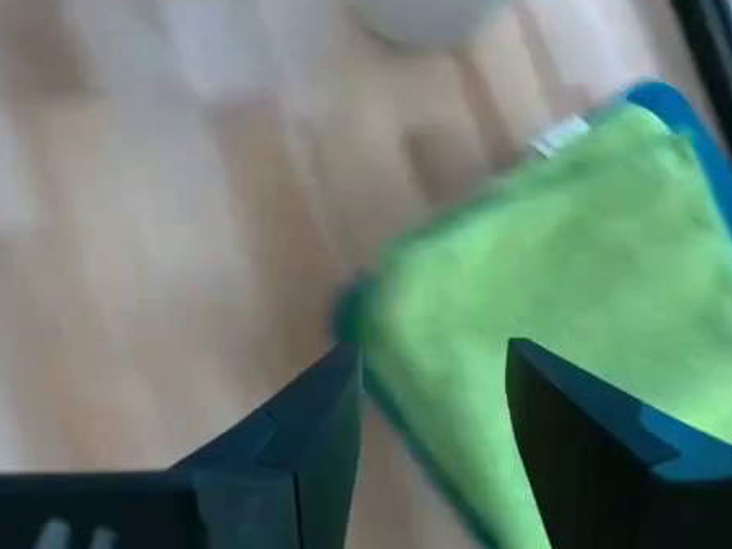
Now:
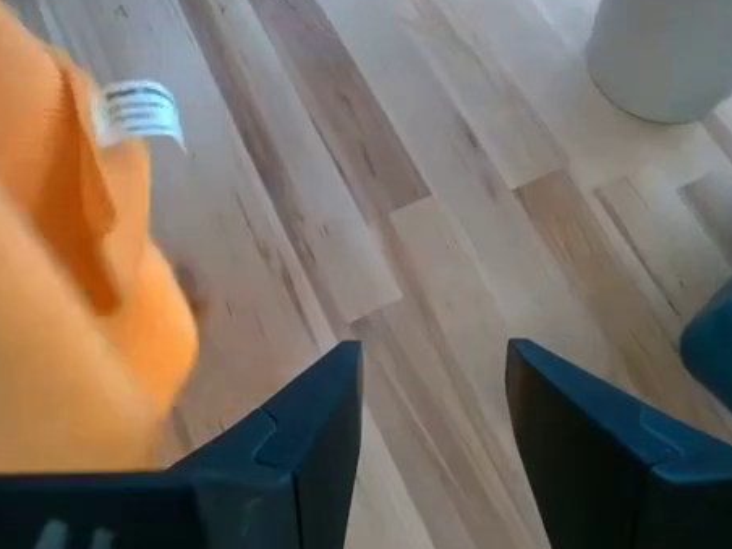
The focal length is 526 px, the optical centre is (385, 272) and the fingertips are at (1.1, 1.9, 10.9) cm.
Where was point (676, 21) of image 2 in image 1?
out of view
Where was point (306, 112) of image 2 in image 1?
out of view
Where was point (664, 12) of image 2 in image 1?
out of view
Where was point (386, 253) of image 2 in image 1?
[18, 154]
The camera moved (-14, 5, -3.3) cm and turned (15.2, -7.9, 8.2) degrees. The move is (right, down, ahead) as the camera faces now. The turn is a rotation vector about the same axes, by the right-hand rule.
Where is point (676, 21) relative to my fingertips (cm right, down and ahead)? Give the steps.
Same point in image 1: out of view, so can't triangulate
Estimated depth: about 26.8 cm
Right of the camera: about 15.0 cm
Down from the camera: about -12.9 cm
Offset = (right, down, depth) - fingertips = (15.0, -12.9, 26.8) - (1.1, 1.9, 10.9) = (13.9, -14.8, 15.9) cm
Is that point where the fingertips would close? no
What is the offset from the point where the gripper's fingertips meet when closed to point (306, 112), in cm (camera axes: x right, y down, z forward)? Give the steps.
Same point in image 1: out of view, so can't triangulate
Estimated depth: about 33.7 cm
Right of the camera = (x - centre x) * depth / focal length = (306 - 385) * 33.7 / 526 = -5.1 cm
Down from the camera = (y - centre y) * depth / focal length = (112 - 272) * 33.7 / 526 = -10.3 cm
Offset = (right, down, depth) - fingertips = (-5.1, -10.3, 33.7) - (1.1, 1.9, 10.9) = (-6.2, -12.2, 22.8) cm
Is that point where the fingertips would close? no
